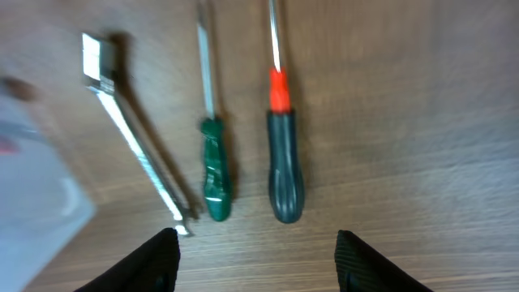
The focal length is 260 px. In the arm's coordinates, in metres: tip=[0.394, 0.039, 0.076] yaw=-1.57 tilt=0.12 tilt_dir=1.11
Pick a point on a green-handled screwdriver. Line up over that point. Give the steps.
Green-handled screwdriver: pixel (216, 185)
Where the gripper would land: (270, 159)
Gap right in the picture: about -0.034 m
Gap up in the picture: about -0.020 m
Picture right, in the arm's axes = (cos(yaw), sin(yaw)) = (cos(-1.57), sin(-1.57)) = (0.001, -1.000)
Picture up, in the arm's axes = (-sin(yaw), cos(yaw)) = (1.000, 0.001)
Move = gap right * picture right + gap up * picture up = -0.034 * (0.001, -1.000) + (-0.020) * (1.000, 0.001) = (-0.020, 0.034) m
Target = tip + move = (0.394, 0.039) + (-0.020, 0.034) = (0.374, 0.073) m
Distance to move = sqrt((-0.020)^2 + 0.034^2) = 0.039 m
Lined up before moving (within 0.02 m)? 0.039 >= 0.02, so no
